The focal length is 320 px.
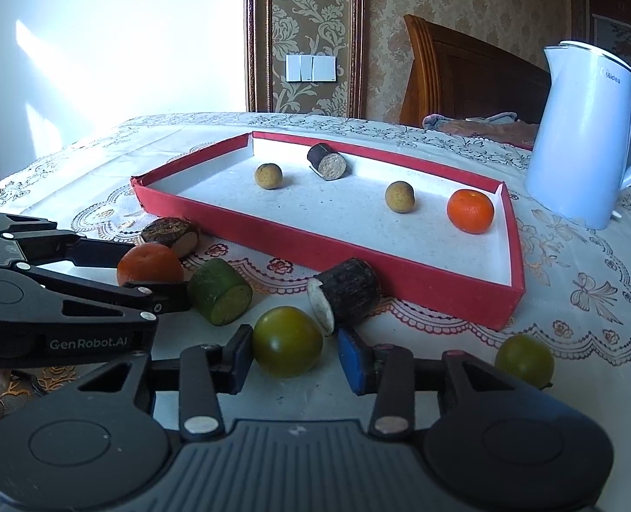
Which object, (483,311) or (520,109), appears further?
(520,109)

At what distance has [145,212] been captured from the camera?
11.12 inches

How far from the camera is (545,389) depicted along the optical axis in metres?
0.14

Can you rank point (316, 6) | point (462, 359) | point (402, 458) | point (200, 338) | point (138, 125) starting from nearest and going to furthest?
1. point (402, 458)
2. point (462, 359)
3. point (200, 338)
4. point (138, 125)
5. point (316, 6)

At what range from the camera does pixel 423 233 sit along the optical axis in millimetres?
261

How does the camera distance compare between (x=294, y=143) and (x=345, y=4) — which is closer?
(x=294, y=143)

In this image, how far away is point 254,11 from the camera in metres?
0.72

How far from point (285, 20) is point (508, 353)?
3.307 feet

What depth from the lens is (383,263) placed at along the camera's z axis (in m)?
0.18

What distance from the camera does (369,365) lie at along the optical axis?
9.6 centimetres

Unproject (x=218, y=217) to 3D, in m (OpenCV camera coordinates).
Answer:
(-0.070, -0.028, 0.226)

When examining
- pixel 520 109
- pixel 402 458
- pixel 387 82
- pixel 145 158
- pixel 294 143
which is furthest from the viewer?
pixel 520 109

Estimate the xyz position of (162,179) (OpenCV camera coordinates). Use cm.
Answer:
(-15.2, -7.7, 29.1)

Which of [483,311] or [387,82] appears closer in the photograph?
[483,311]

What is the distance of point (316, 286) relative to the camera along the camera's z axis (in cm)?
16.6

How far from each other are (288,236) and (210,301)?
0.07 metres

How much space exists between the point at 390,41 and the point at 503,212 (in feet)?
3.55

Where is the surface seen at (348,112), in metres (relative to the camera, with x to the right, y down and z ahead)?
(0.120, -0.500, 1.053)

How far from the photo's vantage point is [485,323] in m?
0.18

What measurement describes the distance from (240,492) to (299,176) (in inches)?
13.29

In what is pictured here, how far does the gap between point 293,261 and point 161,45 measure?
0.89 meters

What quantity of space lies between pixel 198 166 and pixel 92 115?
0.74 metres

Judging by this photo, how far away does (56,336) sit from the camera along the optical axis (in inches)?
3.18
